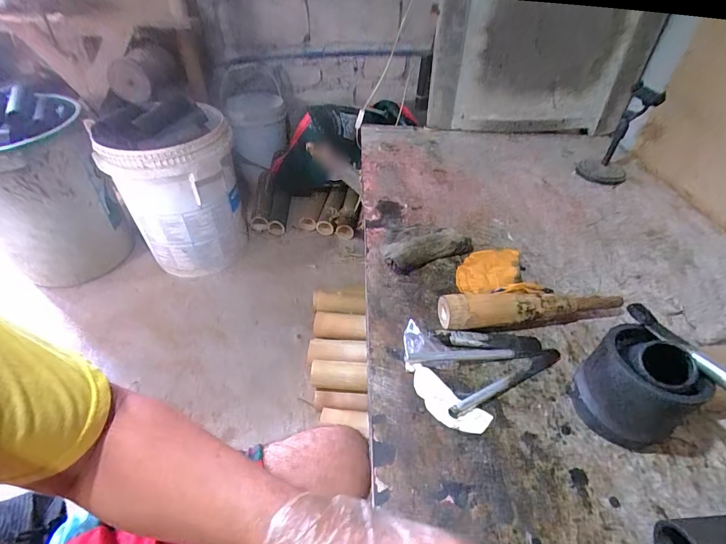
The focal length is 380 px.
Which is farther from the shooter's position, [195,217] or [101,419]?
[195,217]

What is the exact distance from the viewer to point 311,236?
1599mm

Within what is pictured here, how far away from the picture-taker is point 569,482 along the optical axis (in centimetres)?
40.7

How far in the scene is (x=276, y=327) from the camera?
1222 millimetres

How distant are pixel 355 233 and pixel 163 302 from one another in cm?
73.7

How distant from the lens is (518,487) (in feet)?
1.311

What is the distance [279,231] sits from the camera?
1.554 metres

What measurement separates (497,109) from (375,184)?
0.514 m

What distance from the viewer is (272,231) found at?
1.578 m

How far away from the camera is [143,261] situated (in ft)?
4.548

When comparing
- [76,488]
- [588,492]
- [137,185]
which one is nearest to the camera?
[76,488]

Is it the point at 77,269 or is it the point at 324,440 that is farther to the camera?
the point at 77,269

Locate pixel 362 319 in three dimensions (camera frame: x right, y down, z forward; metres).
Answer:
(-0.002, 0.135, 1.088)

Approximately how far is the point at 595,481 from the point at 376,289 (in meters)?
0.363

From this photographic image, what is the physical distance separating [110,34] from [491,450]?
5.018 ft

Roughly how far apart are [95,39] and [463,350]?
1.465 metres

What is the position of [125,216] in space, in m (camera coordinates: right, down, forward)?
(-0.844, -0.196, 1.360)

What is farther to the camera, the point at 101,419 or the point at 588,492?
the point at 588,492

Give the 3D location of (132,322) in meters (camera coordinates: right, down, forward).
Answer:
(-0.743, 0.164, 1.234)

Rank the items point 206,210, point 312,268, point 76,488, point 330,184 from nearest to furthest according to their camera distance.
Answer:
point 76,488 < point 206,210 < point 312,268 < point 330,184

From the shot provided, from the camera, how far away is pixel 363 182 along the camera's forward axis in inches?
34.34

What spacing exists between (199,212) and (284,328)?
451 millimetres

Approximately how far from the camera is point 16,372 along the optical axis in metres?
0.232
